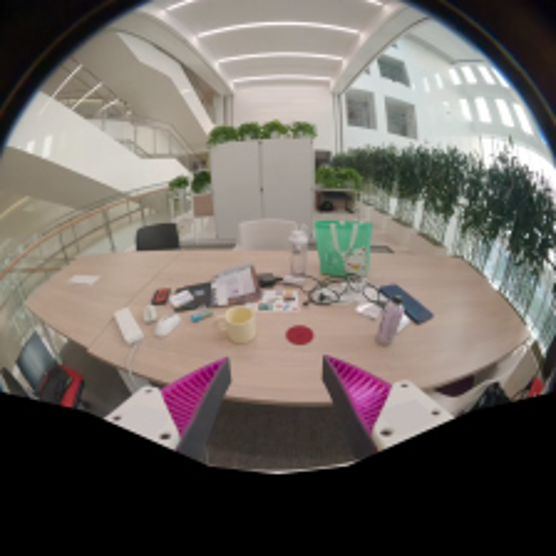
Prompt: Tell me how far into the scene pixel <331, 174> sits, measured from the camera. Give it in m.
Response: 2.96

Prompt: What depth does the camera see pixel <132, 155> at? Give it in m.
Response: 3.06

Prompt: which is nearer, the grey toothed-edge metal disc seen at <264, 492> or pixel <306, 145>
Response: Grey toothed-edge metal disc not found

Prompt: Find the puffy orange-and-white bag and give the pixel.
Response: Not in the image

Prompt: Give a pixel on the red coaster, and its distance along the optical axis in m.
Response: <299, 333>, 0.69 m

